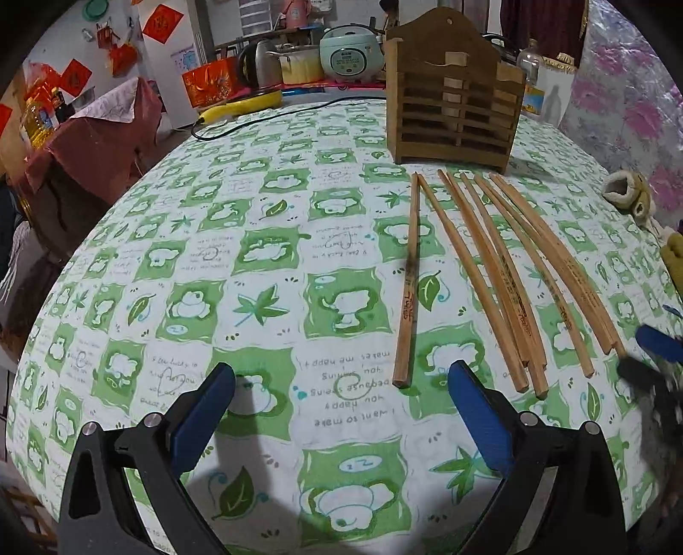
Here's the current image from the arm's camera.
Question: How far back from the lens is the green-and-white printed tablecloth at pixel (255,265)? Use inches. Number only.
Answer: 6.2

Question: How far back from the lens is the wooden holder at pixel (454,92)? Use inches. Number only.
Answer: 7.2

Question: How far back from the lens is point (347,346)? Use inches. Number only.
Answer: 4.8

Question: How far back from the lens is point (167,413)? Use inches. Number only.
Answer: 2.6

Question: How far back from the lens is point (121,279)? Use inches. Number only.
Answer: 6.2

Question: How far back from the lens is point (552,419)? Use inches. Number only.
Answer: 3.5

